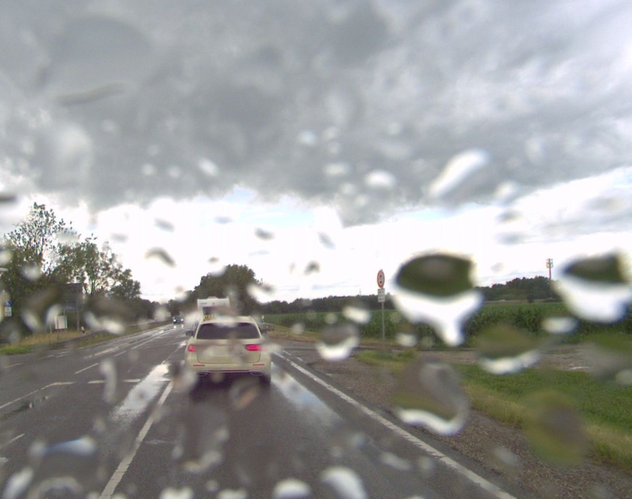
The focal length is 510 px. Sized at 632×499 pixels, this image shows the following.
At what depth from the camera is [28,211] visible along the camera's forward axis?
41.6 metres

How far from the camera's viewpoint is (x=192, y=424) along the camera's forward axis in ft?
30.6

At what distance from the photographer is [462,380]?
12.4 meters

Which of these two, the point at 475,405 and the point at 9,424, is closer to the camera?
the point at 9,424

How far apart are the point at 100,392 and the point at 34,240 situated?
123ft

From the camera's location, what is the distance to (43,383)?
11.2 metres

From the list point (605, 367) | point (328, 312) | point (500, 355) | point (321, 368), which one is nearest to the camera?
point (321, 368)

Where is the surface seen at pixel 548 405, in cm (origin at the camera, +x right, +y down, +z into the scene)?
(426, 301, 1078)

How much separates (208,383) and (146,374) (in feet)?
11.9

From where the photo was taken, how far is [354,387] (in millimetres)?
10876

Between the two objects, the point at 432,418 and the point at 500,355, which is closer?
the point at 432,418

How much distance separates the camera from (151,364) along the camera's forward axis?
1484cm

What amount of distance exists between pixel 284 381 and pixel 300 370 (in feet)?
12.2

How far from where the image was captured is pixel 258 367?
987 centimetres

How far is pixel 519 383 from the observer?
13.7 meters

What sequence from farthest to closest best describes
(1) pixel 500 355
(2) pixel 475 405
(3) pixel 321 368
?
(1) pixel 500 355 → (3) pixel 321 368 → (2) pixel 475 405

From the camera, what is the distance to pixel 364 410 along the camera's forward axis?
8.07 m

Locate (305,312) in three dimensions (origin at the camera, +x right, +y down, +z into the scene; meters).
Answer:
(-1.95, 8.40, 69.51)

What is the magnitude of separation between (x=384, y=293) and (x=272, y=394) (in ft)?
28.5

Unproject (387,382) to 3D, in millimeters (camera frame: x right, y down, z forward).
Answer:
(1502, 2988, 11983)

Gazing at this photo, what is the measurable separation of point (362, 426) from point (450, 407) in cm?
282

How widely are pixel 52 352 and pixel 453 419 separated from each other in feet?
71.7

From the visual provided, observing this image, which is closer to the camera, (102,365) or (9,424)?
(9,424)
